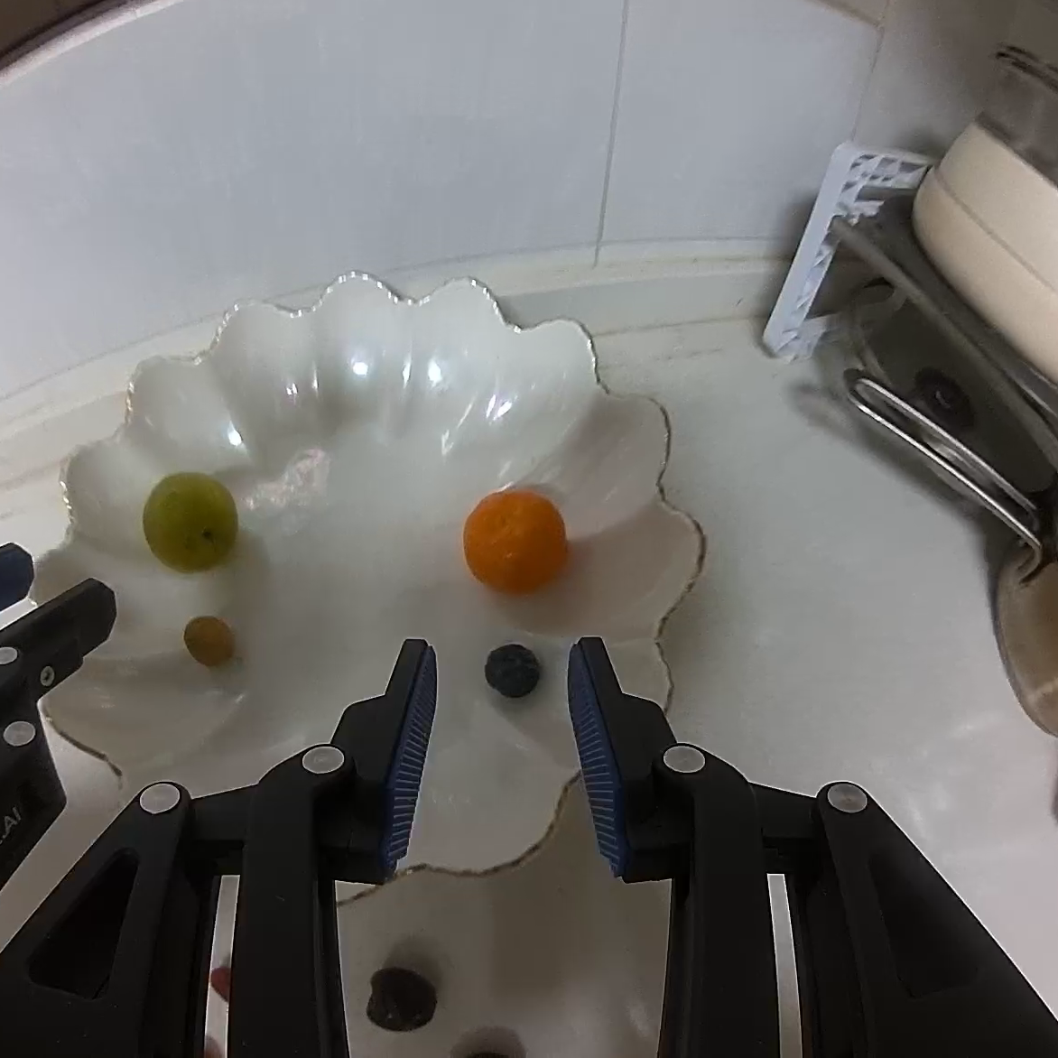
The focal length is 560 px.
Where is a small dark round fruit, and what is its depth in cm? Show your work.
Pixel: (511, 668)
Opposite edges: (490, 652), (534, 687)
Apparent span = sqrt((534 - 490)**2 + (687 - 652)**2) = 56 px
Actual span ~ 2.3 cm
Distance from the camera = focal length * actual span / apparent span = 560 * 2.3 / 56 = 23.0 cm
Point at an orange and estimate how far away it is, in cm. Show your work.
Pixel: (516, 546)
Opposite edges: (463, 541), (567, 541)
Apparent span = 567 - 463 = 104 px
Actual span ~ 4.4 cm
Distance from the camera = focal length * actual span / apparent span = 560 * 4.4 / 104 = 23.7 cm
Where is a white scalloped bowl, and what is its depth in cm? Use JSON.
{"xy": [356, 424], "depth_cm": 29.4}
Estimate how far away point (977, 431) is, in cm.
28.0
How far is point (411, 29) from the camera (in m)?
0.179
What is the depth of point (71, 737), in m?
0.146
